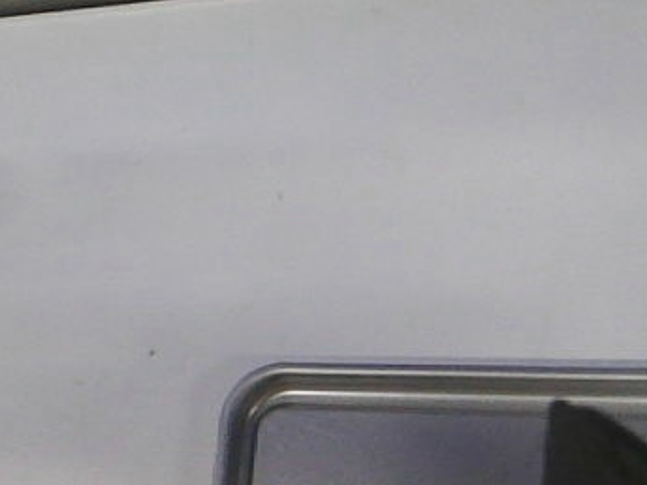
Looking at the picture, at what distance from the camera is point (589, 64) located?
1.050ft

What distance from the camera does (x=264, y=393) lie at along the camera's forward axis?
28.1 centimetres

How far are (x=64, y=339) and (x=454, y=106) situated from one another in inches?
6.10

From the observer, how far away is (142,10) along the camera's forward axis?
14.67 inches

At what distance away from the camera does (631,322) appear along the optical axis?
27.7 cm

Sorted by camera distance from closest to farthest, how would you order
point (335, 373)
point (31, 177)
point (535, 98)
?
point (335, 373) → point (535, 98) → point (31, 177)

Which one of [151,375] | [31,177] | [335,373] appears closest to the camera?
[335,373]

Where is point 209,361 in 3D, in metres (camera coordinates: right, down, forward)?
(-0.036, 0.038, 0.295)

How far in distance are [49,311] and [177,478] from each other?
0.256 ft

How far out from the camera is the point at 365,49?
0.341 m

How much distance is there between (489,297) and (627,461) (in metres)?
0.189

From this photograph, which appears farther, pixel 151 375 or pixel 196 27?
pixel 196 27

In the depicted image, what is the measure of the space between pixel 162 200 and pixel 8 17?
0.414 ft

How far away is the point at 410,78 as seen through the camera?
33.1cm

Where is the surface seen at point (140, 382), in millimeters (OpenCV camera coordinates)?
(-59, 45, 296)

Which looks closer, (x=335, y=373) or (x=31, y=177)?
(x=335, y=373)

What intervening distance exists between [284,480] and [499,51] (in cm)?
16.5

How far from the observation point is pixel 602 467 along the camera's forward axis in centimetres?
10.0

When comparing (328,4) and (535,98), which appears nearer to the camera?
(535,98)

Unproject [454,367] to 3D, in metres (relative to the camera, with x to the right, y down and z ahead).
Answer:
(0.038, 0.036, 0.272)

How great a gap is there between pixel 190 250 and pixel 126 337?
3.7 cm

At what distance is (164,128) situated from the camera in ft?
1.122

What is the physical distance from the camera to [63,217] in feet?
1.090
